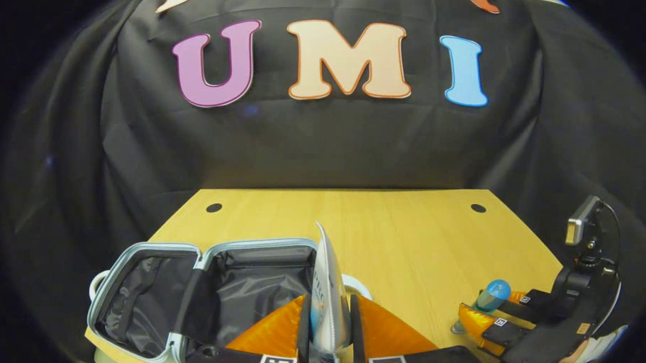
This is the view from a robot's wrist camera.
**dist pixel (218, 336) to pixel (153, 223), in centimeters?**
76.9

**Judging from the image, how far is pixel (376, 346) from pixel (450, 304), in centimeters?**
34.7

**Less than 20 cm between the lens and pixel (410, 257)?**
no

**What's nearer the camera in this picture, pixel (376, 346) or pixel (210, 321)?**
pixel (376, 346)

